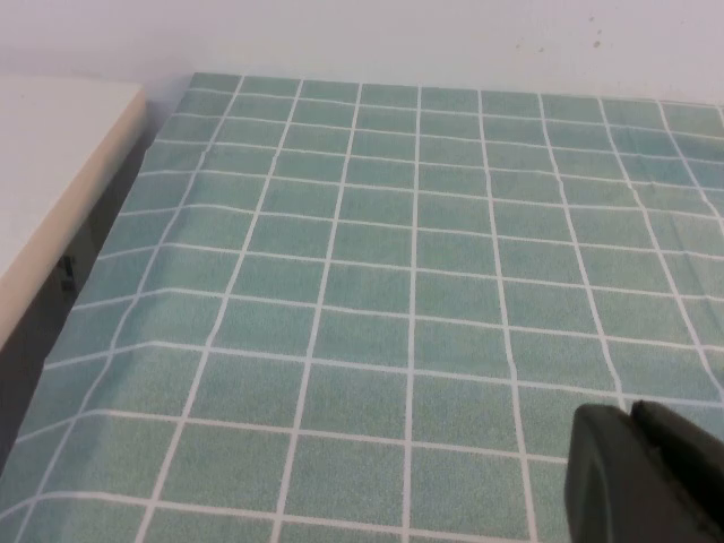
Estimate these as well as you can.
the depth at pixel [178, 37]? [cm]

55.2 centimeters

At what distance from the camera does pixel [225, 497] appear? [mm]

269 millimeters

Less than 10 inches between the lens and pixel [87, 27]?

no

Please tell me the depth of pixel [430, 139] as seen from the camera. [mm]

510 millimeters

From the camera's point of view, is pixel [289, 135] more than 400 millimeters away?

yes

